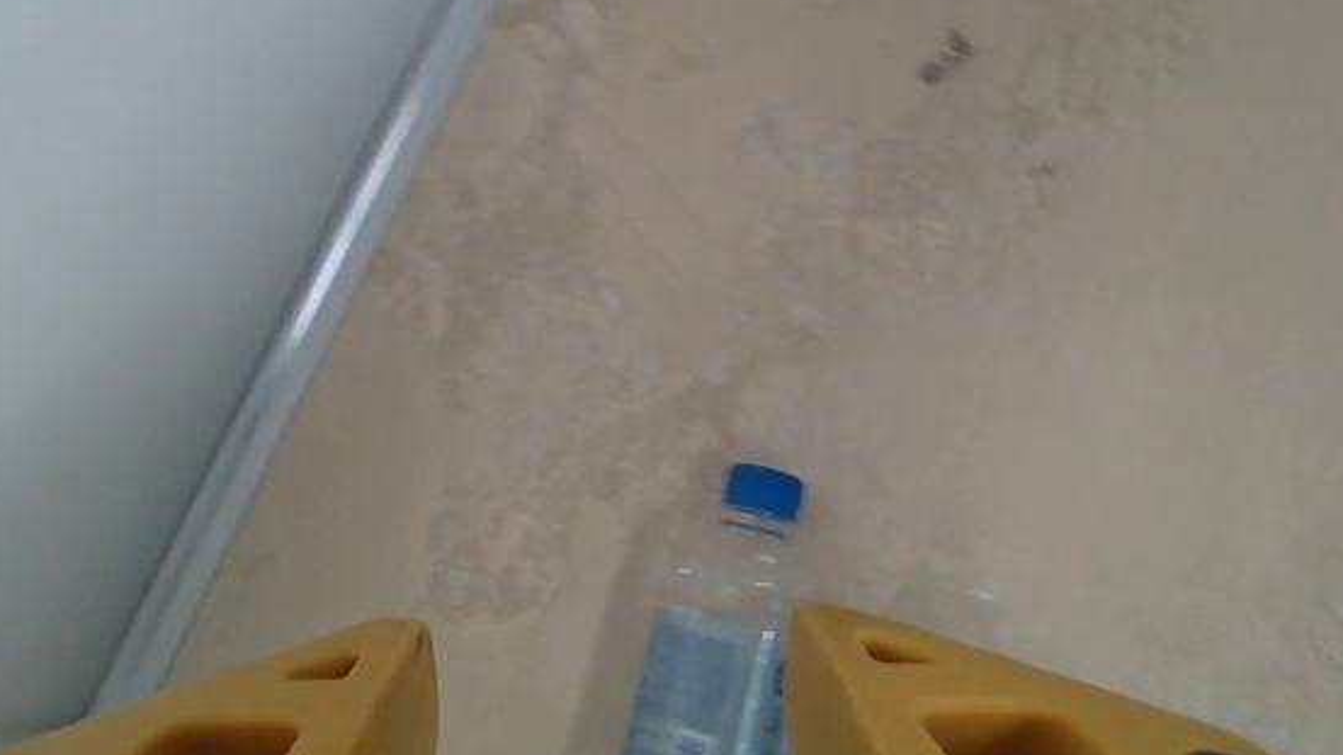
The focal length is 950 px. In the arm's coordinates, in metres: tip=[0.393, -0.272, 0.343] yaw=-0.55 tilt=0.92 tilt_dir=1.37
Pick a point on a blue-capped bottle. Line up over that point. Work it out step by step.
Blue-capped bottle: at (707, 719)
Going straight down, the gripper lands at: (943, 686)
Gap right in the image ≈ -0.078 m
Gap up in the image ≈ -0.012 m
Image right, in the arm's axes = (cos(yaw), sin(yaw)) = (cos(-0.55), sin(-0.55)) = (0.853, -0.523)
Image up, in the arm's axes = (-sin(yaw), cos(yaw)) = (0.523, 0.853)
Move = gap right × image right + gap up × image up = -0.078 × (0.853, -0.523) + (-0.012) × (0.523, 0.853) = (-0.073, 0.031) m
Goal = tip + move = (0.393, -0.272) + (-0.073, 0.031) = (0.320, -0.241) m
Distance to move = √((-0.073)² + 0.031²) = 0.079 m
Already lined up (within 0.02 m)? 0.079 ≥ 0.02, so no
